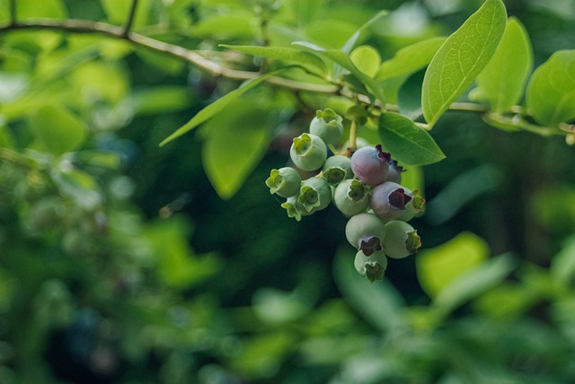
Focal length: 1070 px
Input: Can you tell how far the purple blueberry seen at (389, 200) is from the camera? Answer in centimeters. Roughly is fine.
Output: Roughly 30 centimeters
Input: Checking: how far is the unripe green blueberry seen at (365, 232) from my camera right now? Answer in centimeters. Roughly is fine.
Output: Roughly 30 centimeters
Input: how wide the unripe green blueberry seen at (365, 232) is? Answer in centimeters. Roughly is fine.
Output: Roughly 1 centimeter
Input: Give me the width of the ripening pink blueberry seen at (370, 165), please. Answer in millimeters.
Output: Roughly 12 millimeters
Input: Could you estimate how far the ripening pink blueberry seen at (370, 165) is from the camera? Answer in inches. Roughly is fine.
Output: Roughly 12 inches
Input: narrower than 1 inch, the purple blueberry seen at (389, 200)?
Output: Yes
